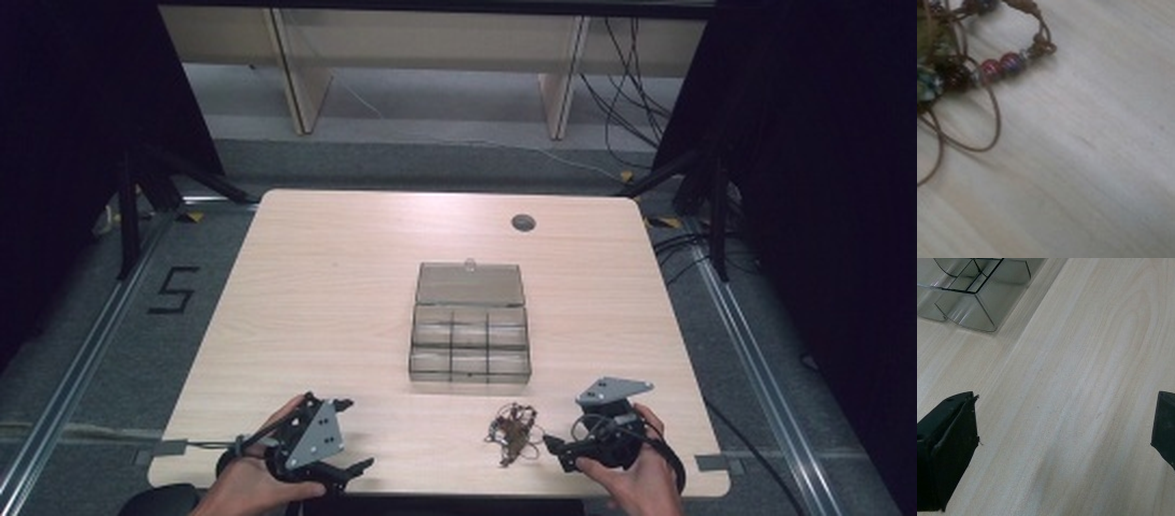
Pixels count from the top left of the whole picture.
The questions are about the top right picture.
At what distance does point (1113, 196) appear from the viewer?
13.4 centimetres

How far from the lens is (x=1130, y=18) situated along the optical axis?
0.493 feet

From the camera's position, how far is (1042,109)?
0.142 m

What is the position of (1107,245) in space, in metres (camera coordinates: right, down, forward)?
(0.018, 0.034, 0.130)

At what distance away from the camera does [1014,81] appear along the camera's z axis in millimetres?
145

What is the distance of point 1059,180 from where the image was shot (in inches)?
5.34

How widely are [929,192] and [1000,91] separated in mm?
40

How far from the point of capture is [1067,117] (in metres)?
0.141

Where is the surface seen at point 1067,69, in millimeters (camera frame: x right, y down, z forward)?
(7, -20, 146)

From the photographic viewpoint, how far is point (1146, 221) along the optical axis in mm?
131

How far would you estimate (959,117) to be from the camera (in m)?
0.143

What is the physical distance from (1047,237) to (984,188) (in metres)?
0.025

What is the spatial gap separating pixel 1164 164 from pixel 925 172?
0.076 meters

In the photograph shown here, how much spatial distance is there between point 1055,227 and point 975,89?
53 millimetres

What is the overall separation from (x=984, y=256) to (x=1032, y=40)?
74 millimetres

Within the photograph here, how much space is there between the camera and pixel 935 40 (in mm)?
143

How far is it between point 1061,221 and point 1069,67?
0.167 ft

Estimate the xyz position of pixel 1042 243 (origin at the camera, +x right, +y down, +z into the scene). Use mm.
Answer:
(-1, 34, 131)
